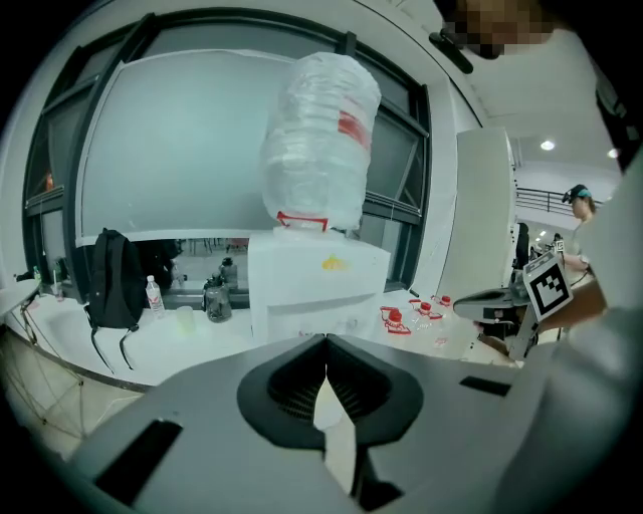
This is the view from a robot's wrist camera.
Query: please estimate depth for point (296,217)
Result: From where the picture was taken, point (296,217) is about 10.8 inches away.
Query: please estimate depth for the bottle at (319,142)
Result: From where the picture was taken, the bottle at (319,142) is about 9.1 inches away.
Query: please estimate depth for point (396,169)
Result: From where the picture was taken, point (396,169) is about 44.6 inches away.
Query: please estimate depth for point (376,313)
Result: From where the picture was taken, point (376,313) is about 14.7 inches away.
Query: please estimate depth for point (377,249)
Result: From where the picture was taken, point (377,249) is about 12.6 inches away.
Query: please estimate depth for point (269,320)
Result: From where the picture was taken, point (269,320) is about 9.9 inches away.
